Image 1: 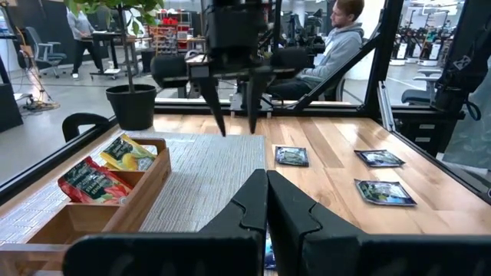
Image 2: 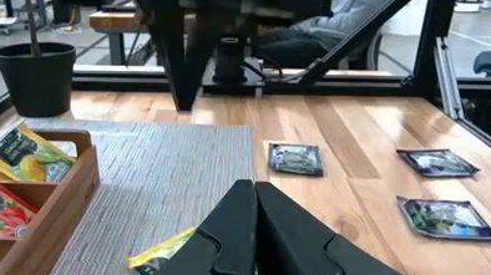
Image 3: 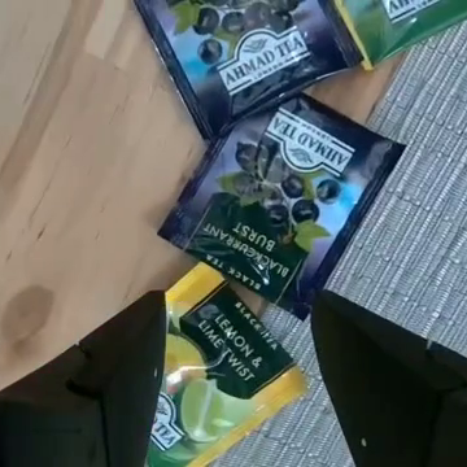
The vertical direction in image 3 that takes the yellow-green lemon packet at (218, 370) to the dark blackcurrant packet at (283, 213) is up.
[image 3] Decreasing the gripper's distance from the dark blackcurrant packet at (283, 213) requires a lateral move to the right.
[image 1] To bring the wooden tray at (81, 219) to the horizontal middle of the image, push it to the right.
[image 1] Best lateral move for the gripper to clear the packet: right.
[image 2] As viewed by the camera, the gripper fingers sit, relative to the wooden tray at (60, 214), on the right.
